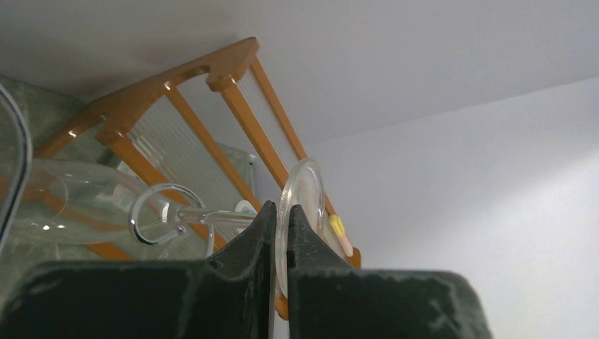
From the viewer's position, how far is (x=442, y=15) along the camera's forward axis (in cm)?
41.0

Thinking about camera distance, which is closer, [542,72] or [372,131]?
[542,72]

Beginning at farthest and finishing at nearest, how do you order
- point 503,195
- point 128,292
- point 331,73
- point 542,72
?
1. point 503,195
2. point 542,72
3. point 331,73
4. point 128,292

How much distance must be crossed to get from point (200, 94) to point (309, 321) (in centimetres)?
52.9

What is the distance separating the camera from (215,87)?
0.31 meters

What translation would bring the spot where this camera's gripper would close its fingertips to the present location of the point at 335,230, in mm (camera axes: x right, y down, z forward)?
(74, 90, 404)

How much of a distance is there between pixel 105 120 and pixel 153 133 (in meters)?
0.06

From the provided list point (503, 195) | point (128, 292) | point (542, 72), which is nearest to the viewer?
point (128, 292)

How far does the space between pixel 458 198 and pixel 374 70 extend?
407mm

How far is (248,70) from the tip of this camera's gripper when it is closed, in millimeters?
276

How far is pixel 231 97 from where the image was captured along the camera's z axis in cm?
31.8

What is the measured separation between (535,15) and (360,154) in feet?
1.56

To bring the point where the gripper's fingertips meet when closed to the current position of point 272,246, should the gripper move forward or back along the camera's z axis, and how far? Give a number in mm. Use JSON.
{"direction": "back", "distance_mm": 56}

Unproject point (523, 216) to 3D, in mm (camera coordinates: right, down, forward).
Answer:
(503, 101, 676)

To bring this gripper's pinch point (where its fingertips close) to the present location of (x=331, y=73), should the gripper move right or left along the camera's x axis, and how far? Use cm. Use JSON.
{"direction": "right", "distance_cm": 6.2}

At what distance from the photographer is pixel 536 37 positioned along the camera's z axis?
1.601ft

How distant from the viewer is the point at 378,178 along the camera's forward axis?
81.4cm

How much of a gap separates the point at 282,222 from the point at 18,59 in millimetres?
440

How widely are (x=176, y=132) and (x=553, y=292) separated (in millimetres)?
808

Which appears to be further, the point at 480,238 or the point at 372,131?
the point at 372,131

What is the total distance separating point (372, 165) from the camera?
0.82 meters

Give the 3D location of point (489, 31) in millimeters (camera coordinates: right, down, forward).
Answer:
(290, -213, 459)

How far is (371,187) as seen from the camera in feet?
2.69

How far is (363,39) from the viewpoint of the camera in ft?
1.43

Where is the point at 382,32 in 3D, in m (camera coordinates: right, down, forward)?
(0.119, -0.196, 0.429)

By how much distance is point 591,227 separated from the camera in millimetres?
628

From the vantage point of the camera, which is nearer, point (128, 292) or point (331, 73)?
point (128, 292)
